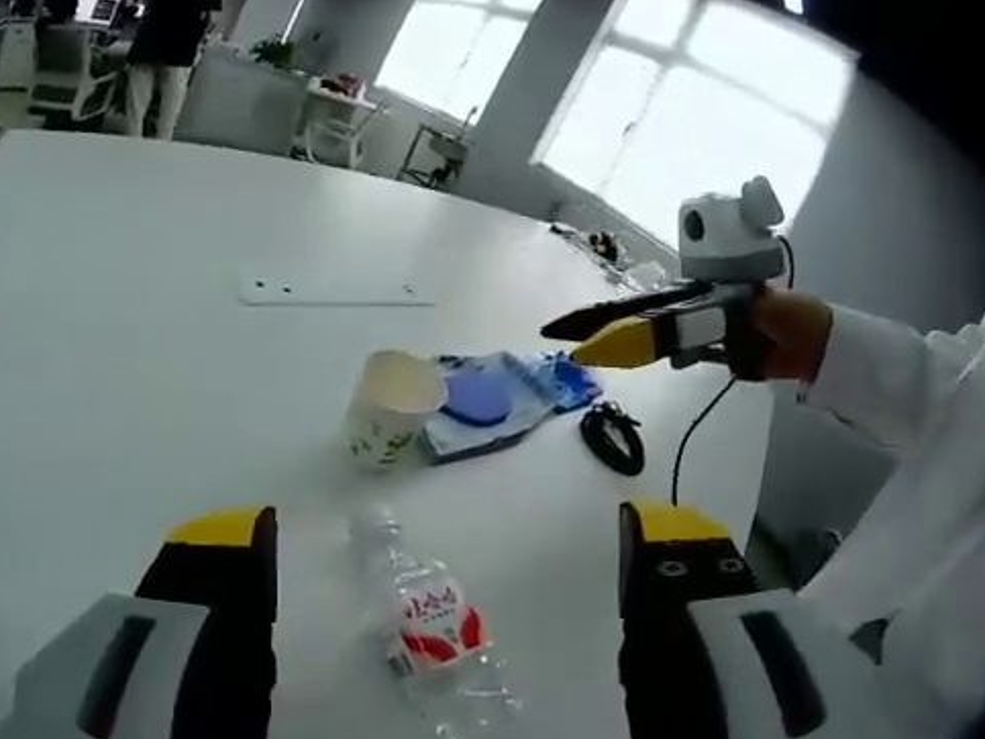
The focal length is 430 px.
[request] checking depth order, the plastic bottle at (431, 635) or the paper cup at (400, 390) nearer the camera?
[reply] the plastic bottle
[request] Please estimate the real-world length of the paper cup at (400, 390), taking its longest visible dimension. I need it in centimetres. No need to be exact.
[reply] 10 cm
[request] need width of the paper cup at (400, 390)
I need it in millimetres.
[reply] 52 mm
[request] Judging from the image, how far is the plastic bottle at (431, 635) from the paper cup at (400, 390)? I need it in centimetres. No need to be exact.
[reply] 18 cm
